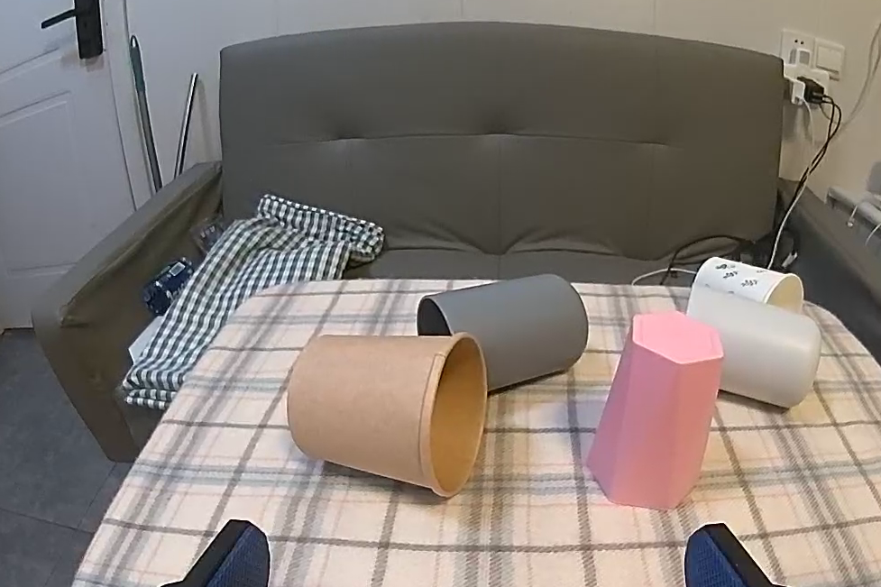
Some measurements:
Query: If a cursor that belongs on the brown paper cup at pixel 393,406 sat on the white cylindrical cup at pixel 768,345 instead, which way would it be off, right or left?
Result: Right
Query: If this image were projected onto a thin screen and watched from in front of the screen, would the grey cylindrical cup at pixel 528,325 appear to the left or right of the brown paper cup at pixel 393,406?
Result: Right
Query: If someone who confuses left with right were asked to point at the object on the left here, which would they point at, the white cylindrical cup at pixel 768,345 or the grey cylindrical cup at pixel 528,325?
Result: The white cylindrical cup
